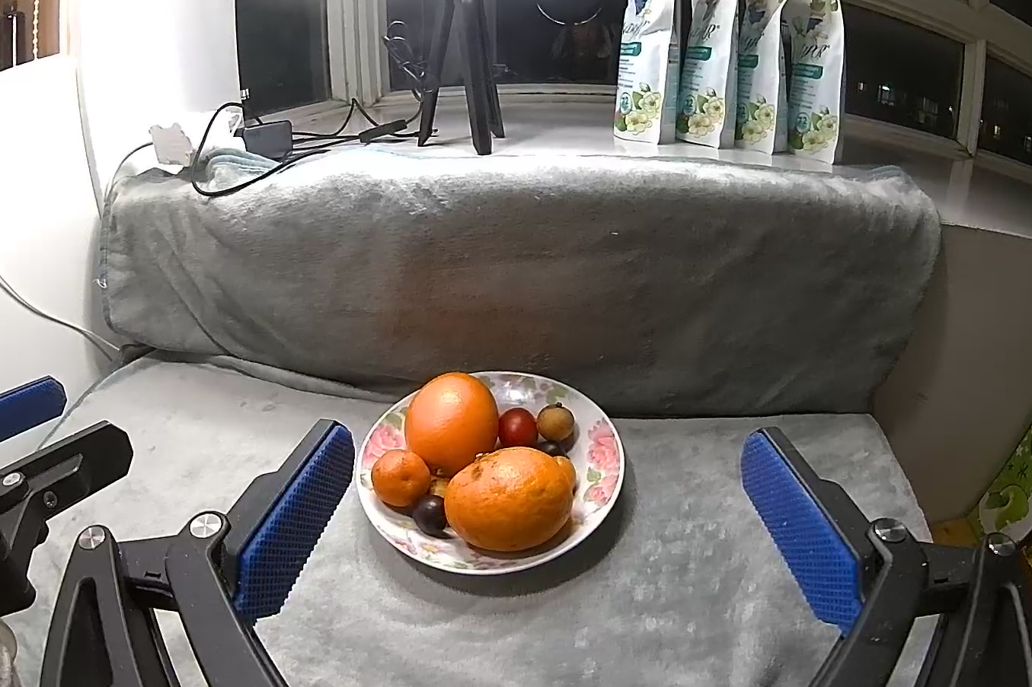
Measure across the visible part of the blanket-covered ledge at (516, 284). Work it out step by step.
Actual span ≈ 16.3 cm
Edges: (514, 369), (521, 157)
Span in pixels = √((521 − 514)² + (369 − 157)²) = 212 px
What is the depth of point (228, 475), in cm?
29.7
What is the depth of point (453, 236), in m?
0.32
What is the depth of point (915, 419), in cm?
36.0
